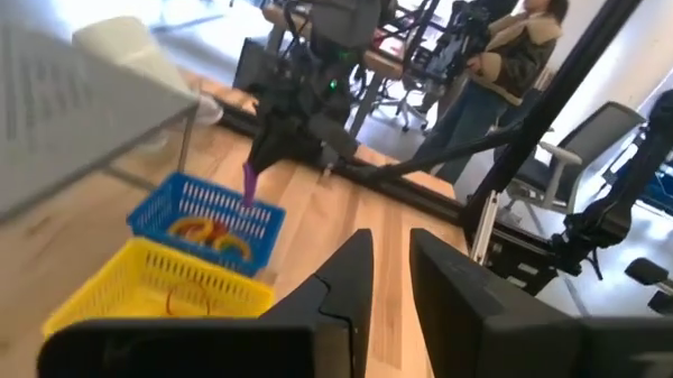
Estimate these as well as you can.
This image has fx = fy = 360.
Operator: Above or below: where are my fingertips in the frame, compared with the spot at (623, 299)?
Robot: In the frame, the fingertips are above the spot at (623, 299).
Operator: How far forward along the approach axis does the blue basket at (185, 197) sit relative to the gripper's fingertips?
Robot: The blue basket at (185, 197) is 13 inches ahead.
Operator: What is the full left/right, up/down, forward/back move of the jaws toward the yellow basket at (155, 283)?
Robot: 9 inches left, 7 inches down and 9 inches forward to reach the yellow basket at (155, 283).
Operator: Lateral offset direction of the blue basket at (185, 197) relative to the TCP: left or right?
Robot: Left, that's it.
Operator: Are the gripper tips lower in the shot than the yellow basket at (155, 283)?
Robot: No.
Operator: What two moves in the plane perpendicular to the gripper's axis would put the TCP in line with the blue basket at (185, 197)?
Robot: The sideways and vertical offset from the gripper's axis to the blue basket at (185, 197) is 10 inches left and 5 inches down.
